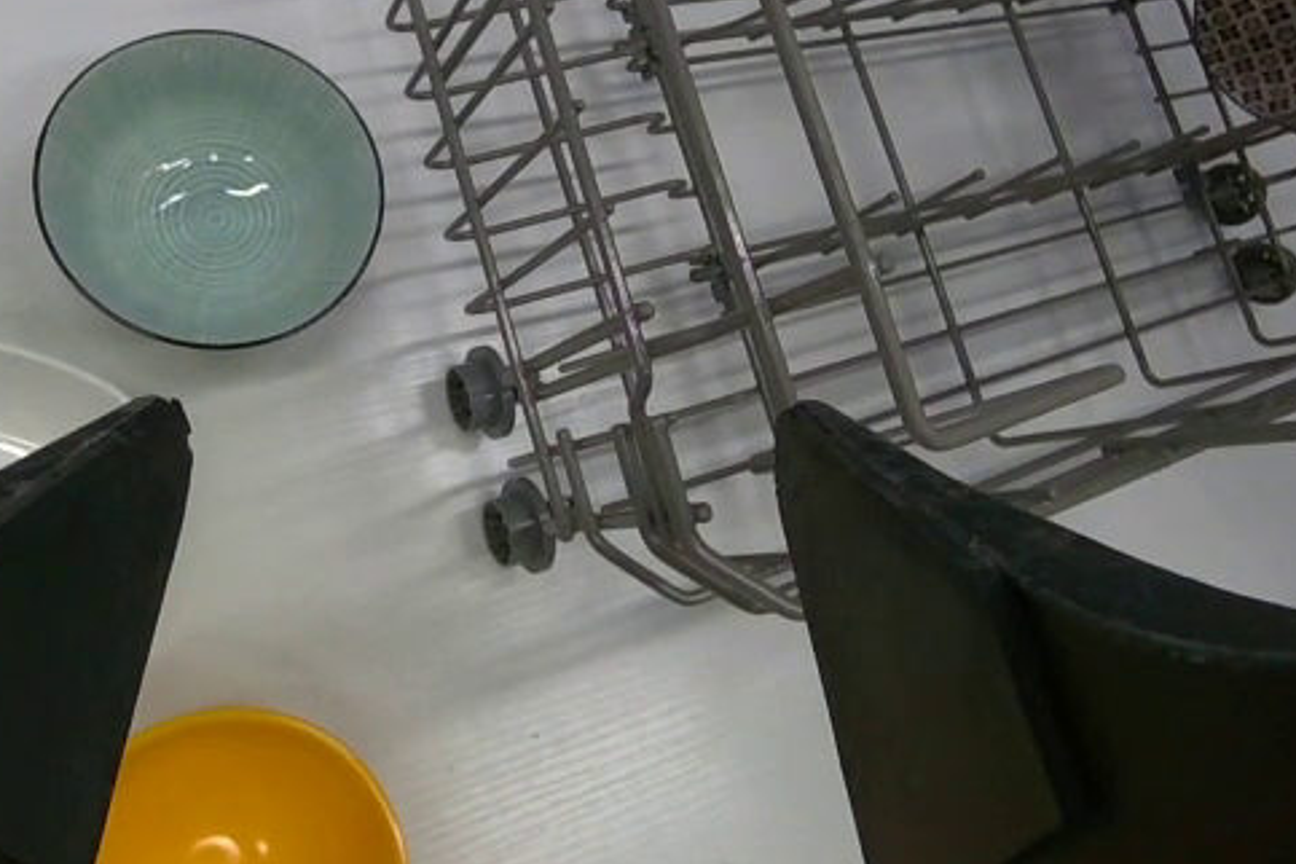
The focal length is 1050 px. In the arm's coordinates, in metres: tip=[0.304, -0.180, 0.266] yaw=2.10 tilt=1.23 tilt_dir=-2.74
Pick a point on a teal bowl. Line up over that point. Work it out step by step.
Teal bowl: at (210, 191)
Going straight down, the gripper lands at: (269, 558)
Offset right in the picture ≈ -0.033 m
Offset up in the picture ≈ 0.125 m
Picture right, in the arm's axes = (cos(yaw), sin(yaw)) = (cos(2.10), sin(2.10)) = (-0.505, 0.863)
Picture up, in the arm's axes = (-sin(yaw), cos(yaw)) = (-0.863, -0.505)
Move = offset right × picture right + offset up × picture up = -0.033 × (-0.505, 0.863) + 0.125 × (-0.863, -0.505) = (-0.091, -0.092) m
New position = tip + move = (0.304, -0.180) + (-0.091, -0.092) = (0.213, -0.272) m
Length of the move = √((-0.091)² + (-0.092)²) = 0.129 m
Lined up before the move (within 0.02 m)? 0.129 ≥ 0.02, so no
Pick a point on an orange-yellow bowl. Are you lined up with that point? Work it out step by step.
Orange-yellow bowl: at (253, 825)
Going straight down, the gripper lands at: (269, 558)
Offset right in the picture ≈ -0.002 m
Offset up in the picture ≈ -0.085 m
Picture right, in the arm's axes = (cos(yaw), sin(yaw)) = (cos(2.10), sin(2.10)) = (-0.505, 0.863)
Picture up, in the arm's axes = (-sin(yaw), cos(yaw)) = (-0.863, -0.505)
Move = offset right × picture right + offset up × picture up = -0.002 × (-0.505, 0.863) + (-0.085) × (-0.863, -0.505) = (0.074, 0.041) m
New position = tip + move = (0.304, -0.180) + (0.074, 0.041) = (0.378, -0.139) m
Length of the move = √(0.074² + 0.041²) = 0.085 m
Lined up (within 0.02 m)? 0.085 ≥ 0.02, so no
